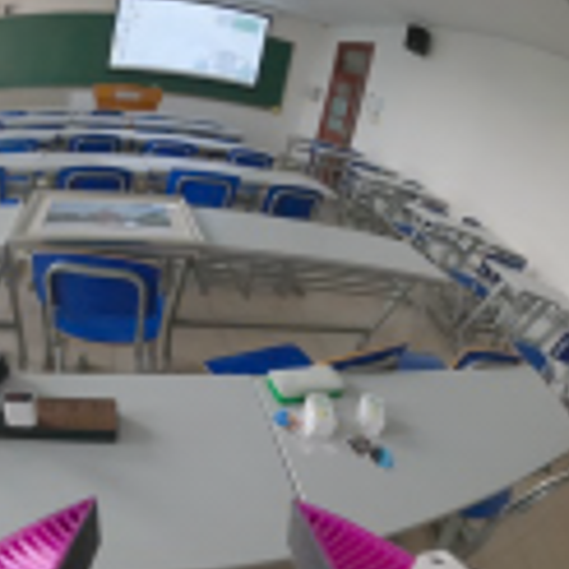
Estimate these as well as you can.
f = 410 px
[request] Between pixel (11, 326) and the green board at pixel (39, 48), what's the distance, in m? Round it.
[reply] 6.0 m
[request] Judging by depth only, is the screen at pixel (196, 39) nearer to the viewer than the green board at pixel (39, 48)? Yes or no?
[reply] No
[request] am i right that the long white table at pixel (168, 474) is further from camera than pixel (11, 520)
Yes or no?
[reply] Yes
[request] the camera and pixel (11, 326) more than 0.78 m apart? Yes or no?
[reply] Yes
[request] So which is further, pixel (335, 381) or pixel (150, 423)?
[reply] Pixel (335, 381)
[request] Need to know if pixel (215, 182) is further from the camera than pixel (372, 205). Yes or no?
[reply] No
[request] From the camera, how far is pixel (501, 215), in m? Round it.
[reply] 3.8 m
